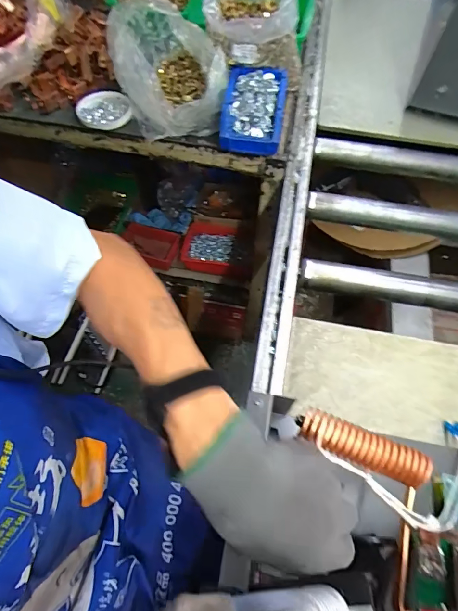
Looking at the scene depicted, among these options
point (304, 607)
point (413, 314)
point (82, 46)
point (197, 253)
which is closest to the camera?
point (304, 607)

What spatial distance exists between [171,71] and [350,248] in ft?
1.777

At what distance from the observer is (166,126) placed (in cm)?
65.3

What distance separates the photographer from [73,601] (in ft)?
1.472

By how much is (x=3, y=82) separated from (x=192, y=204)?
473 mm

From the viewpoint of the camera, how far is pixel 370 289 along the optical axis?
0.599m

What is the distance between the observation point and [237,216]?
1002 millimetres

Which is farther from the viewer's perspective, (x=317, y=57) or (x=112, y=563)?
(x=317, y=57)

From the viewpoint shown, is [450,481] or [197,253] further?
[197,253]

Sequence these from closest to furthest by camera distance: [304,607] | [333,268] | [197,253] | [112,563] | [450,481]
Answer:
[304,607], [450,481], [112,563], [333,268], [197,253]

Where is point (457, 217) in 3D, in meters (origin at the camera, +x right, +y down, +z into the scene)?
(0.400, -0.153, 0.657)

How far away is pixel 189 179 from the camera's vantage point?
40.86 inches

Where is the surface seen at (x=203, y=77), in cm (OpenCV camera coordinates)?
(-4.6, -40.7, 67.1)

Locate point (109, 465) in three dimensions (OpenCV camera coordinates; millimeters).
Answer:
(-159, 213, 500)

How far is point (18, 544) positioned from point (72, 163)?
1.063m

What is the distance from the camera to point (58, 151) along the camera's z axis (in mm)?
1108

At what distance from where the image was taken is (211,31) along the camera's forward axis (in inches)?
24.68

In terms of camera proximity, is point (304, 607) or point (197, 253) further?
point (197, 253)

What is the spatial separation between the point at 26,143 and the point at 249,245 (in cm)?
74.1

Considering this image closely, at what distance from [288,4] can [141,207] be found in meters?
0.656

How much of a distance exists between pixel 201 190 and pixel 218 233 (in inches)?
5.29

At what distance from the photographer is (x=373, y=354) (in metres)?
0.516

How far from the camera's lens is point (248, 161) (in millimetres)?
667
